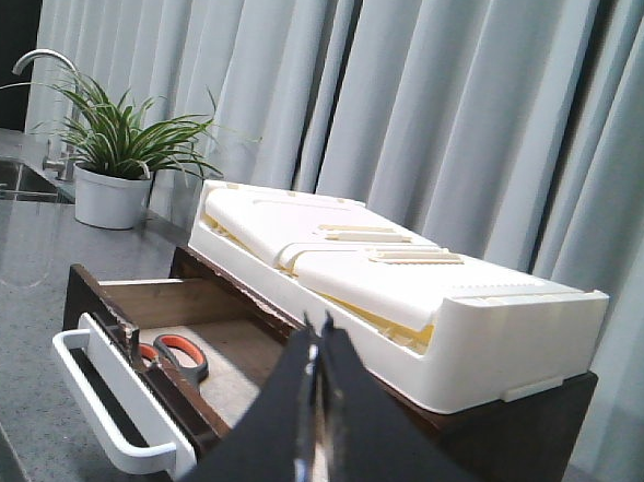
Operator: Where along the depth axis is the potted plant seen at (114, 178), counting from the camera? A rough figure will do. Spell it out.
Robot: One hundred seventeen centimetres.
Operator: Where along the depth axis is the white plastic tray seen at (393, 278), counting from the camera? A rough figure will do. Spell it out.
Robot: Thirty-eight centimetres.
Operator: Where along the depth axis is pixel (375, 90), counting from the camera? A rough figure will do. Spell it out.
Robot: Ninety-three centimetres.
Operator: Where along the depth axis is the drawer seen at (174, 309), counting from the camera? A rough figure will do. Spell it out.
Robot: Fifty-five centimetres.
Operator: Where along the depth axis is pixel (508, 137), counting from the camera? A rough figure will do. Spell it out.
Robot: Seventy-nine centimetres.
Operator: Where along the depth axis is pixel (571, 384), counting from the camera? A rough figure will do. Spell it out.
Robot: Forty-five centimetres.
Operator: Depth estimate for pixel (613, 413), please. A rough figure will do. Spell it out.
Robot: Seventy centimetres.
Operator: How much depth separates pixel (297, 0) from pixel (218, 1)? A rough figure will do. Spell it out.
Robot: Twenty-two centimetres.
